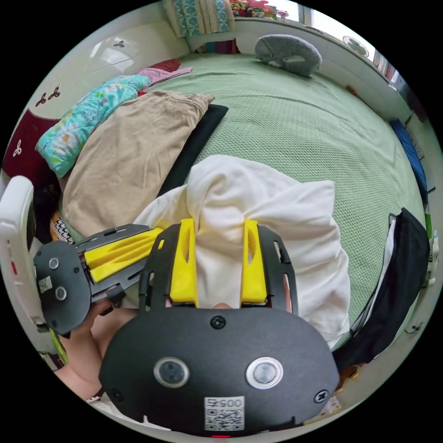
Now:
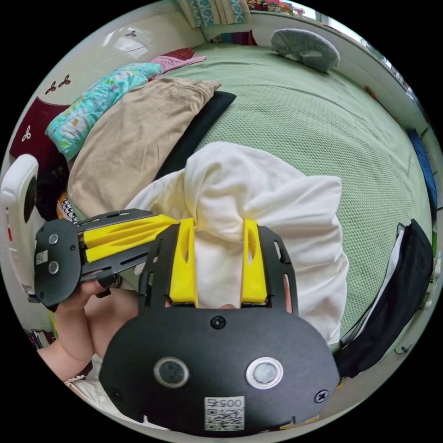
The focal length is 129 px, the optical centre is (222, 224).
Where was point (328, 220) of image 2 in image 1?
[326, 222]
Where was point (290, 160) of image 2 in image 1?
[285, 169]
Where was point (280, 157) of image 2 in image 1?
[276, 167]
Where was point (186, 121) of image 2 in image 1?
[184, 136]
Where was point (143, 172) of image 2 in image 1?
[146, 190]
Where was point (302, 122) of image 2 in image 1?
[292, 131]
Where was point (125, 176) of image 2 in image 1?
[126, 195]
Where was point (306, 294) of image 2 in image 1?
[313, 291]
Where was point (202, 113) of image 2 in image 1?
[198, 127]
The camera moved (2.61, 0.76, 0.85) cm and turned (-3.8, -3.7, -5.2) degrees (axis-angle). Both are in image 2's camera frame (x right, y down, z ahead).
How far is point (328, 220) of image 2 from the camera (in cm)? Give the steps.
Match in image 1: (326, 222)
Lens distortion: too large to triangulate
Depth ≈ 16.3 cm
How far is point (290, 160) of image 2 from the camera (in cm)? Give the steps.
Match in image 1: (285, 169)
Lens distortion: too large to triangulate
Depth ≈ 22.7 cm
